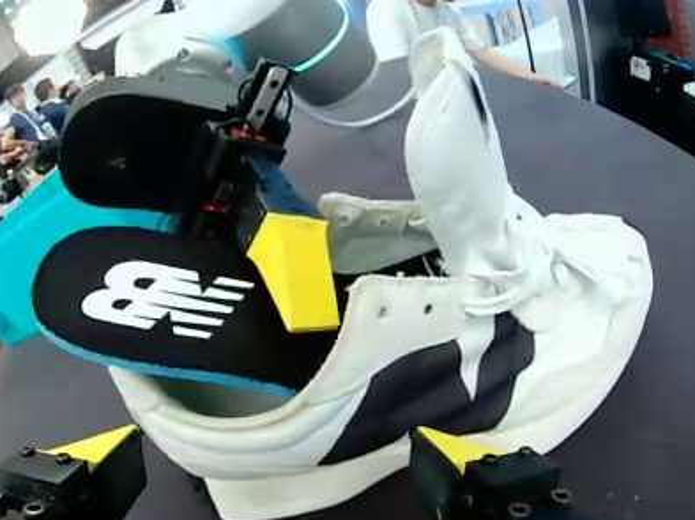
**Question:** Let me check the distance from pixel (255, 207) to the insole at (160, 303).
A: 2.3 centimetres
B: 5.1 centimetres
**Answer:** B

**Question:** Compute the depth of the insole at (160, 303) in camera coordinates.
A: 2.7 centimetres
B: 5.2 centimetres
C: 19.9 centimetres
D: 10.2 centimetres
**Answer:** D

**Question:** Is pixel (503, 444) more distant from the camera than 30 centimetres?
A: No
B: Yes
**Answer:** A

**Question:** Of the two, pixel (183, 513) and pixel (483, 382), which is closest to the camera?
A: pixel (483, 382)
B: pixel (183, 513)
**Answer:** A

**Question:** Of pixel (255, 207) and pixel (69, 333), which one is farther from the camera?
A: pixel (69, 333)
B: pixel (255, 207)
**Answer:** B

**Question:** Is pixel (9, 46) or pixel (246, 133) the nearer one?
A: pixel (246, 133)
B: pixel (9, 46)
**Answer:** A

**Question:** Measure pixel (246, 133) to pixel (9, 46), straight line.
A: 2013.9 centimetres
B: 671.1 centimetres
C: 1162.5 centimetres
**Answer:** B

